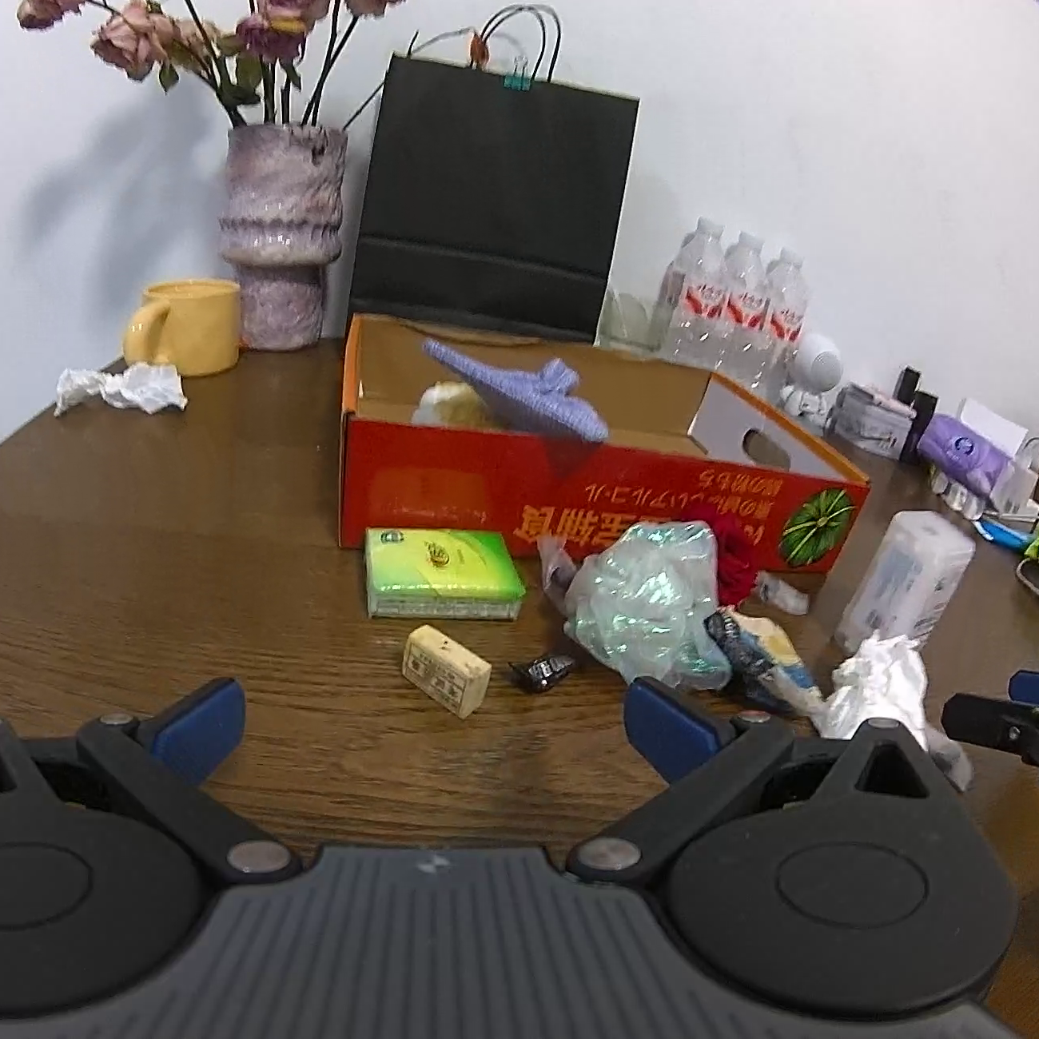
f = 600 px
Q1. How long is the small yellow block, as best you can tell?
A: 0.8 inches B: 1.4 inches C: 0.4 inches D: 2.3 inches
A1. B

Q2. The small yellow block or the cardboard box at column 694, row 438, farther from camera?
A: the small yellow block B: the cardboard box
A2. B

